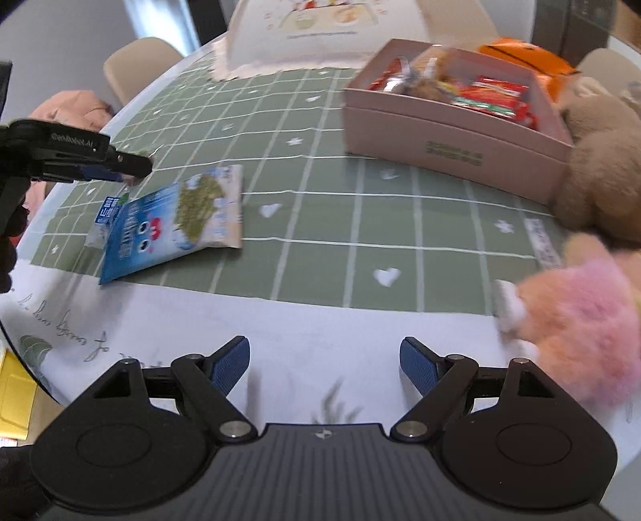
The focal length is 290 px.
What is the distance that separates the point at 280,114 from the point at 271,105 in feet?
0.119

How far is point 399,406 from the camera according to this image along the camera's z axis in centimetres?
15.2

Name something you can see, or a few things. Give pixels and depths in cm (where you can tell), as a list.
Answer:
- brown teddy (597,168)
- pink plush toy (581,317)
- blue snack bag (176,225): 22.4 cm
- pink snack box (452,134): 20.7 cm
- orange bag (525,54): 26.8 cm

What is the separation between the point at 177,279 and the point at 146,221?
0.071m

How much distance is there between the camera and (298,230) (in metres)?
0.226

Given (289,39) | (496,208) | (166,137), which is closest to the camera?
(496,208)

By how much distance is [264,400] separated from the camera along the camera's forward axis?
0.162m

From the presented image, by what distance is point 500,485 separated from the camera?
35mm

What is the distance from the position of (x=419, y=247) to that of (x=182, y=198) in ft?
0.657

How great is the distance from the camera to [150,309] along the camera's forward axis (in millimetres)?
203

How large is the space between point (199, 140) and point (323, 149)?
0.549 ft

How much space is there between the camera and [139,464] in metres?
0.039

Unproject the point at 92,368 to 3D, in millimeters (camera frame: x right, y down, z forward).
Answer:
(-187, 80, 178)

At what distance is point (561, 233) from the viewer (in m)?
0.196

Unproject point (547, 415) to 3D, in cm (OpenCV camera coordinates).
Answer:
(5.3, 3.5, 5.0)

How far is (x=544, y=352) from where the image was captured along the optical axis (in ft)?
0.417

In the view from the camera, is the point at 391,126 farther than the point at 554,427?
Yes

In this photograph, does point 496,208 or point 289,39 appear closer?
point 496,208
